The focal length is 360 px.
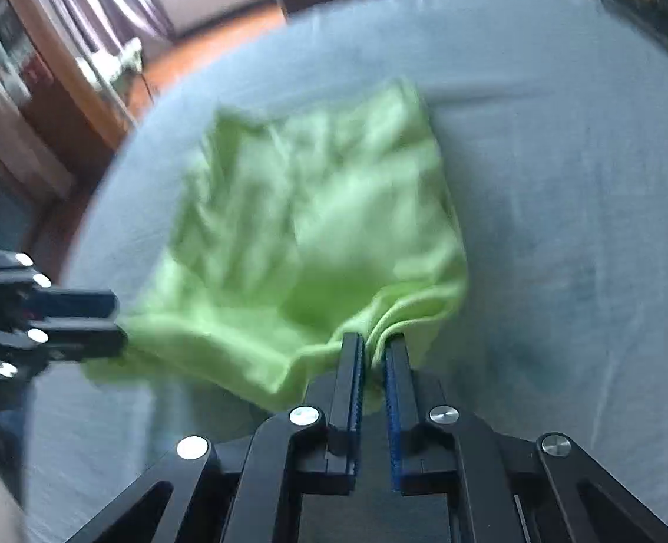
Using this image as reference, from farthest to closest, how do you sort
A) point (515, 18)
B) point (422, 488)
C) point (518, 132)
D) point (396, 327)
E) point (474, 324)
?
point (515, 18) > point (518, 132) > point (474, 324) > point (396, 327) > point (422, 488)

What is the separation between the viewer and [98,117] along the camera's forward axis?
163.3 cm

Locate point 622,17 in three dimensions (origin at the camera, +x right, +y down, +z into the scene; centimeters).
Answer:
(39.3, -35.1, 28.7)

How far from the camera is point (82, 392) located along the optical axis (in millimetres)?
238

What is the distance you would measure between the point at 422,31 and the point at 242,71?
9.61 inches

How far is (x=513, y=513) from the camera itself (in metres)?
0.048

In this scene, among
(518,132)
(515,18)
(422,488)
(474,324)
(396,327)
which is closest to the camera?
(422,488)

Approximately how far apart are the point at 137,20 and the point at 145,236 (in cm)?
348.0

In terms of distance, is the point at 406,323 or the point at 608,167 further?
the point at 608,167

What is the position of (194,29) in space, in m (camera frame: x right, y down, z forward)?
(-1.418, -2.253, 2.729)

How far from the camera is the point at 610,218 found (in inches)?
7.16

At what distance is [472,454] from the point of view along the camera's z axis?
6.4 centimetres

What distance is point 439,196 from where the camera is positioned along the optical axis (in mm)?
188

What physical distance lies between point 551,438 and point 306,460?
0.178 feet

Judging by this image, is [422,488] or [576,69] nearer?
[422,488]

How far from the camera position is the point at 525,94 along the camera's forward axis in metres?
0.258

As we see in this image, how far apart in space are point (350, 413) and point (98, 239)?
367 millimetres

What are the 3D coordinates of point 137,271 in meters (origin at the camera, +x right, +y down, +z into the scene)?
(-0.172, 0.003, 0.284)

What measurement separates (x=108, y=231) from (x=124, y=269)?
7.6cm

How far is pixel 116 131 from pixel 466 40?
7.043ft

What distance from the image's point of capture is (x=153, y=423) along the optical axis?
0.206 metres

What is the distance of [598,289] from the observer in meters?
0.166

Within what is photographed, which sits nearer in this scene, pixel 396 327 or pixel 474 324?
pixel 396 327
